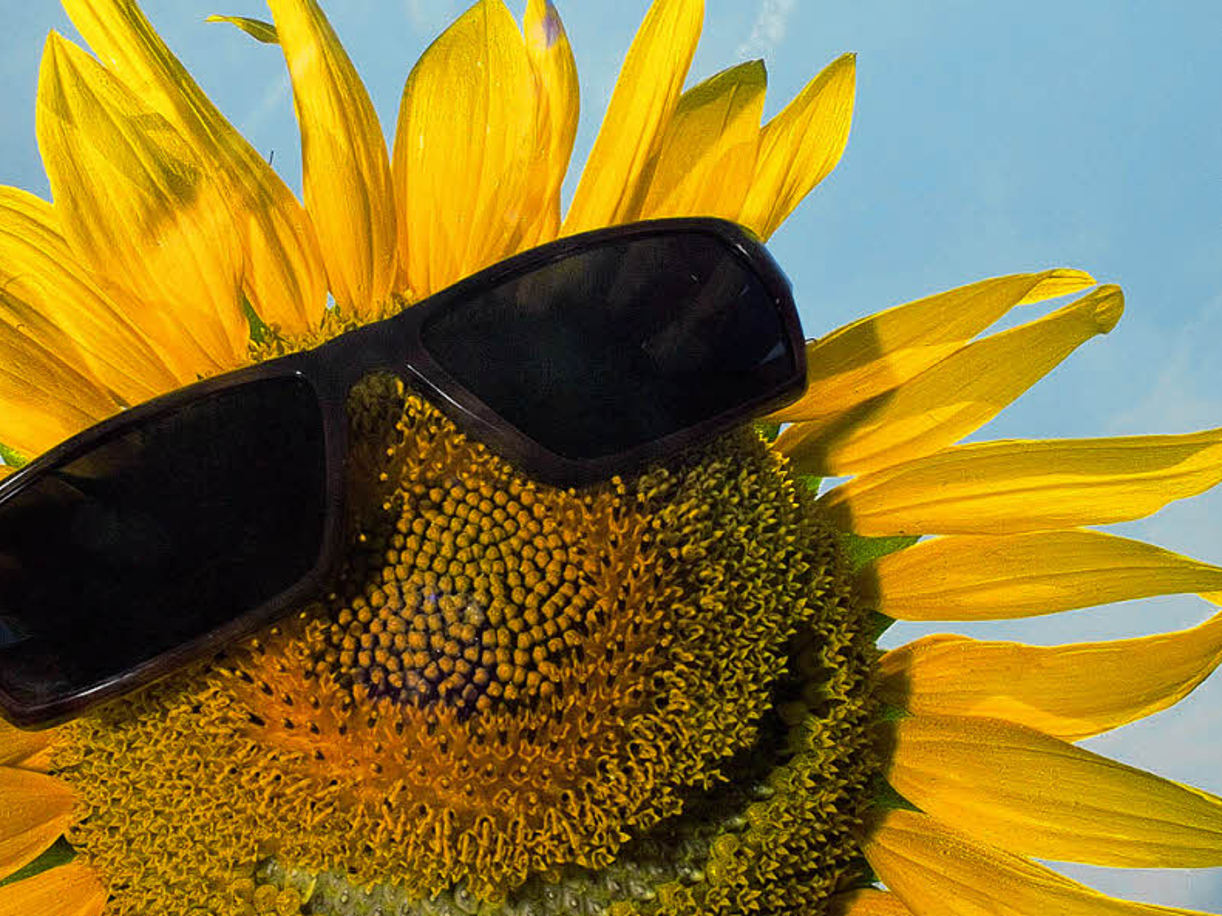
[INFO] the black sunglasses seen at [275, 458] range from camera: 319 mm
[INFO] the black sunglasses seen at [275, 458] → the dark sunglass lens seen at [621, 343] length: 56 mm
